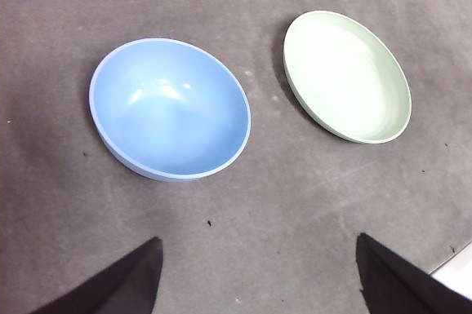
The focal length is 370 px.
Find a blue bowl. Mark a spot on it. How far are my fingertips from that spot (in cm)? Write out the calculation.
Where the fingertips would meet: pixel (263, 246), depth ≈ 12.3 cm
Blue bowl: pixel (170, 108), depth ≈ 36.3 cm
Forward = object depth - fingertip depth = 36.3 - 12.3 = 24.0 cm
Right of the fingertips ≈ -9.0 cm
Down from the fingertips ≈ -7.8 cm
Total distance = √(forward² + right² + down²) = √(24.0² + (-9.0)² + (-7.8)²) = 26.8 cm
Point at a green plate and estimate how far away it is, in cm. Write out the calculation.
Position in the image: (346, 78)
Opposite edges: (291, 24), (401, 133)
Span in the image = √((401 - 291)² + (133 - 24)²) = 155 px
Actual span ≈ 19.9 cm
Distance from the camera = focal length × actual span / span in the image = 370 × 19.9 / 155 = 47.5 cm
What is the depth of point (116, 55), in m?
0.310
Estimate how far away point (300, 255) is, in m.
0.373
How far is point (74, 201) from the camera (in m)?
0.302
